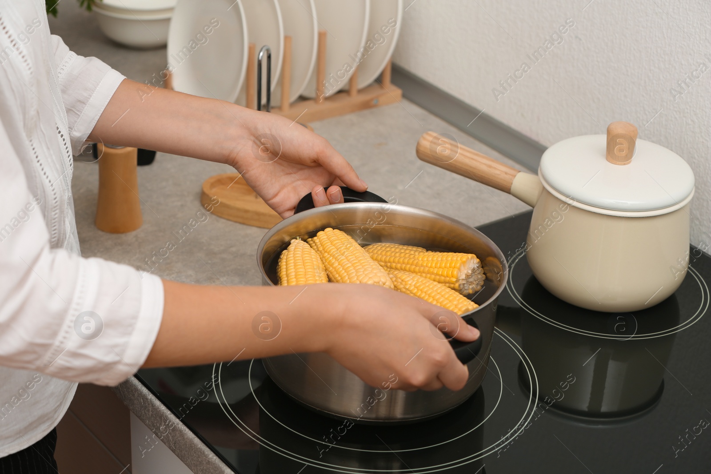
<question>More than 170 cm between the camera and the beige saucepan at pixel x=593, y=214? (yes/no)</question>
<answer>No</answer>
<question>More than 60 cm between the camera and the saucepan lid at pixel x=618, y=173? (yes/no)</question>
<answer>Yes</answer>
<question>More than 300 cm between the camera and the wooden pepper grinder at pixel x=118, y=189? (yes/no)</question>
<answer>No</answer>
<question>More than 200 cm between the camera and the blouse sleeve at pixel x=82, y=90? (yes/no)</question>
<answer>No</answer>
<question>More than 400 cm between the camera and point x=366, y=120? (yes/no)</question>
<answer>No</answer>
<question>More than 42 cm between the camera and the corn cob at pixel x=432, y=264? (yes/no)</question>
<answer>Yes</answer>
